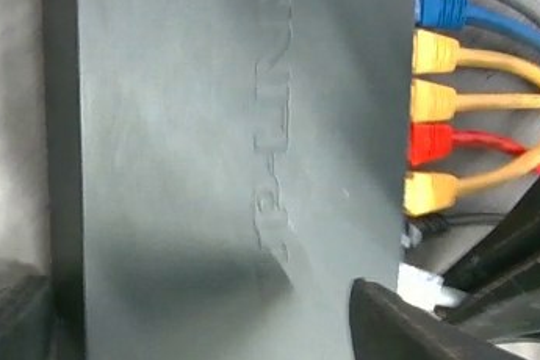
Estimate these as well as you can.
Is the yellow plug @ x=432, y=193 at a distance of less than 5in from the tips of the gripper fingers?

Yes.

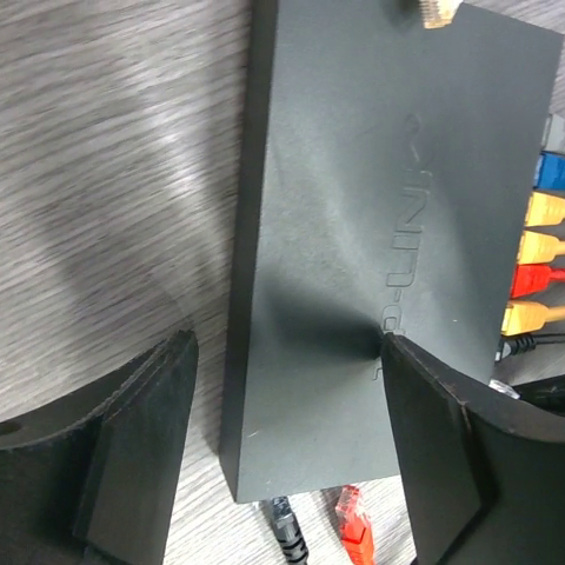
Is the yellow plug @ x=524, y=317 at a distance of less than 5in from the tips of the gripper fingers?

Yes.

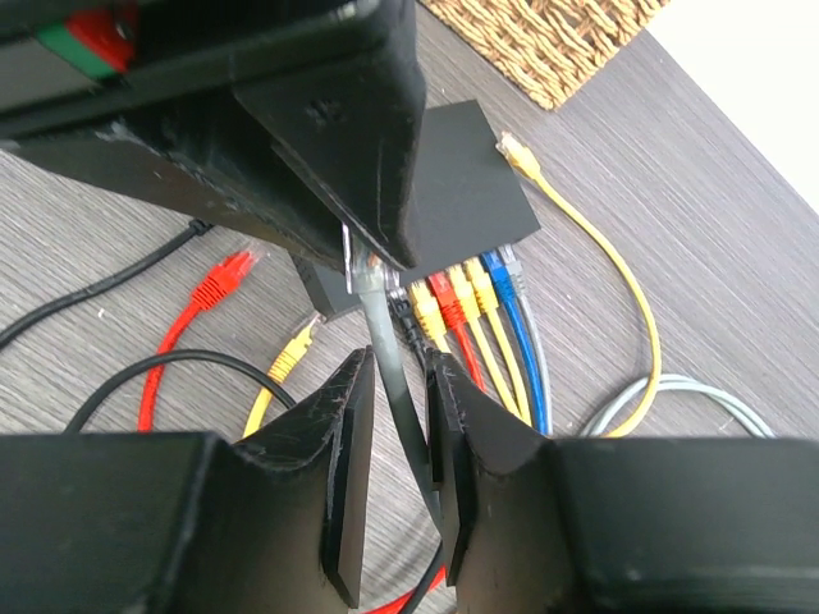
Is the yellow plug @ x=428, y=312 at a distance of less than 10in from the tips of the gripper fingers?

Yes.

